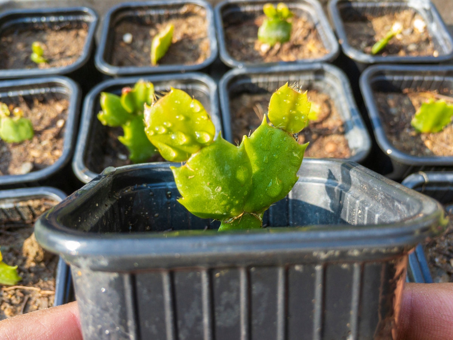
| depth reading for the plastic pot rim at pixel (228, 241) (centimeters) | 8.0 |
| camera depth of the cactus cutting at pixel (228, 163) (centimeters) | 9.4 |
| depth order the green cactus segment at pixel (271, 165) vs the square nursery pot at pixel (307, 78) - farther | square nursery pot |
